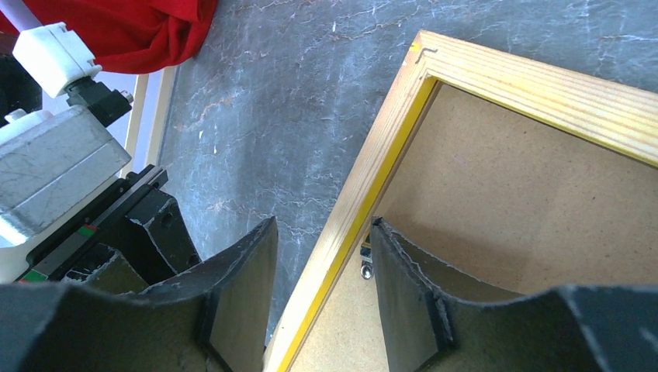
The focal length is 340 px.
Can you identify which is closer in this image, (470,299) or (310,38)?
(470,299)

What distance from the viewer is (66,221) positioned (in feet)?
0.46

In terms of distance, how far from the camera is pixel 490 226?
4.65 inches

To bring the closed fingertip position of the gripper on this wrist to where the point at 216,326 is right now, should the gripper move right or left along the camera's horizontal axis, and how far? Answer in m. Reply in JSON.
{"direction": "left", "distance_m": 0.020}

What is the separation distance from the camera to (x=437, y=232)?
0.437 feet

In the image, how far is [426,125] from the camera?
14.1 centimetres

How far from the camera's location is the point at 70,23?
0.962 feet

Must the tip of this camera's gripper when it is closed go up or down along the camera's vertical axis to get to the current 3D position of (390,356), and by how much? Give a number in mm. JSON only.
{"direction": "down", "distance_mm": 37}

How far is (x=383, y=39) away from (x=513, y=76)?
0.09 meters

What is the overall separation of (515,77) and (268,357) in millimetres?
193

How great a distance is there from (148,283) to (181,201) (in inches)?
9.66

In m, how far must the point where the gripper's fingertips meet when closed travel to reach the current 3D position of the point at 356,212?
0.02

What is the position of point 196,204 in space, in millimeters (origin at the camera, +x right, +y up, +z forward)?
(-138, -19, 354)

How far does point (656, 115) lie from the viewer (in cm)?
8.3

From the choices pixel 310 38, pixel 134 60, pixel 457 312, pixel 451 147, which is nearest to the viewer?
pixel 457 312

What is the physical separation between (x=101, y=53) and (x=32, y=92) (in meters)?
0.20

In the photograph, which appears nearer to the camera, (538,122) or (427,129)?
(538,122)

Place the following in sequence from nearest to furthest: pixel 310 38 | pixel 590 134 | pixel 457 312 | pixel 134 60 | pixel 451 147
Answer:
1. pixel 457 312
2. pixel 590 134
3. pixel 451 147
4. pixel 310 38
5. pixel 134 60

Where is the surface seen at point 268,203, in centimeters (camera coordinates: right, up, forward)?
(-4.3, -1.2, 24.7)

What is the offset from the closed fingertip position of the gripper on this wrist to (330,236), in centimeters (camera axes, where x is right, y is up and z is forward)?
(0.3, -0.7, 1.4)

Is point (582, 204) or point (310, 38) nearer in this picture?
point (582, 204)

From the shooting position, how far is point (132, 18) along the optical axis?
33.3cm

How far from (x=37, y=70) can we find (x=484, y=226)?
0.16m

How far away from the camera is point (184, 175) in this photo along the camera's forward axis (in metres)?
0.39

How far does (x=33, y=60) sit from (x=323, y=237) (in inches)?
5.12

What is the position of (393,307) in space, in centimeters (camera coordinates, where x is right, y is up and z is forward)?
(2.0, -3.5, 9.9)

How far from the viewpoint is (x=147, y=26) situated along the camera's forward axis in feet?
1.12
